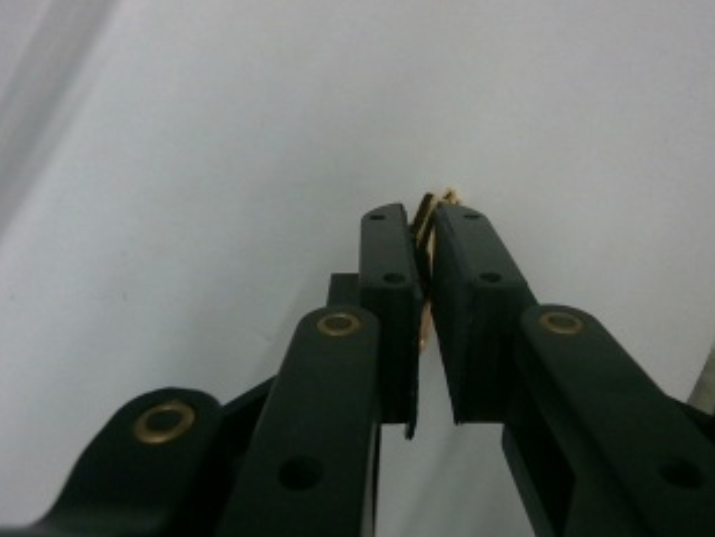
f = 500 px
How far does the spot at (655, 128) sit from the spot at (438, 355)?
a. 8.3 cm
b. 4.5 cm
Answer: a.
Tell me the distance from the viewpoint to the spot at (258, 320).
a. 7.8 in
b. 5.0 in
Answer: b.
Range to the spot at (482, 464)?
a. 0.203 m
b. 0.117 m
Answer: b.
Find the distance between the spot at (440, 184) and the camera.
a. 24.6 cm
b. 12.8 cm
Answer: b.
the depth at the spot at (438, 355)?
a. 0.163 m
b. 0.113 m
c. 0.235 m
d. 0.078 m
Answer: b.
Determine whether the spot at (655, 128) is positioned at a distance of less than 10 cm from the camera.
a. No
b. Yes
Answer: a.
